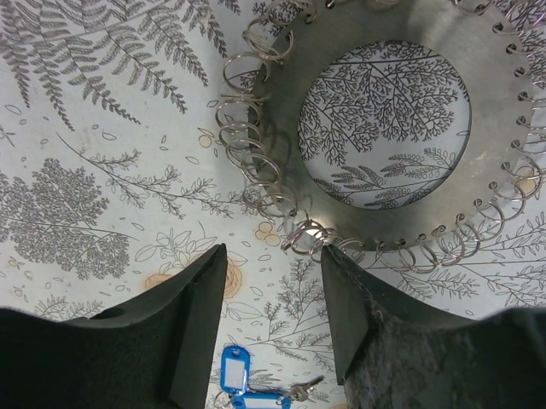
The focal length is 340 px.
Pick the farther one: the spot at pixel 110,86 or the spot at pixel 439,331. -> spot at pixel 110,86
So which is further, the spot at pixel 162,113 or the spot at pixel 134,246? -> spot at pixel 134,246
quick check: the spot at pixel 457,190 or the spot at pixel 99,306 closer to cam? -> spot at pixel 457,190
Estimate depth: the spot at pixel 43,118. I need it in inches. Leave out the unit. -> 7.7
need distance the spot at pixel 99,306 to the spot at pixel 43,118
I need it in inches. Leave out the unit. -> 5.5
